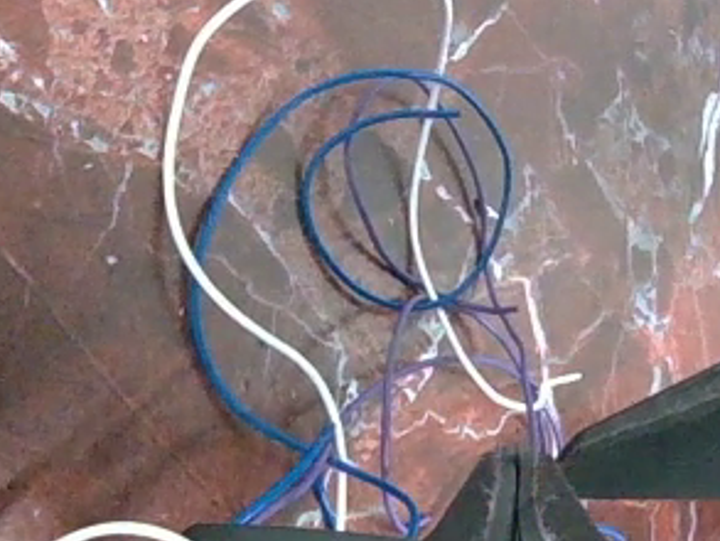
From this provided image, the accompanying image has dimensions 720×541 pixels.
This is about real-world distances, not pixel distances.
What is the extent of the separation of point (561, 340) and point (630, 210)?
0.259 ft

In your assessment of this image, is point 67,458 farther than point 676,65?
No

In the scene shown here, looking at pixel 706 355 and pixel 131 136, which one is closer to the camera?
pixel 131 136

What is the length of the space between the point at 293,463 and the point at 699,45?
31.5 centimetres

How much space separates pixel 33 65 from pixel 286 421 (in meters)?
0.087

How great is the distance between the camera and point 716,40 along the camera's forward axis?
45.3cm

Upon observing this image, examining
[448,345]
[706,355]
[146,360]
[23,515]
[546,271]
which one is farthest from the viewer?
[706,355]

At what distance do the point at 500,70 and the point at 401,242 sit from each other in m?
0.081

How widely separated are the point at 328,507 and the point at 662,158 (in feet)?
0.772

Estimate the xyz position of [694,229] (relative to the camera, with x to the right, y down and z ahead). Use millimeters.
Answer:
(144, -18, 402)

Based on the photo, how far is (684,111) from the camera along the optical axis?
0.413 meters

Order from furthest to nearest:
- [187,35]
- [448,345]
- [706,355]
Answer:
[706,355]
[448,345]
[187,35]

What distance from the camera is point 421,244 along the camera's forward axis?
0.261 metres

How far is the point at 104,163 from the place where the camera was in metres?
0.195

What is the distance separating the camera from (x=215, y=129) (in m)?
0.216

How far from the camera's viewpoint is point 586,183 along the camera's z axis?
1.100 ft

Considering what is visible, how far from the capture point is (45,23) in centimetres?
19.0

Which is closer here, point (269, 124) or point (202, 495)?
point (202, 495)

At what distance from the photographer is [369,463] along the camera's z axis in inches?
9.21

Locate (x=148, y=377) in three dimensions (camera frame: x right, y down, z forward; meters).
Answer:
(-0.040, 0.021, 0.193)

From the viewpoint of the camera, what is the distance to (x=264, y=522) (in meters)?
0.206

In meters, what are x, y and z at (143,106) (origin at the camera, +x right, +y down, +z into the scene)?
(-0.042, -0.032, 0.203)

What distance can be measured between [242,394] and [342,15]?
0.102m
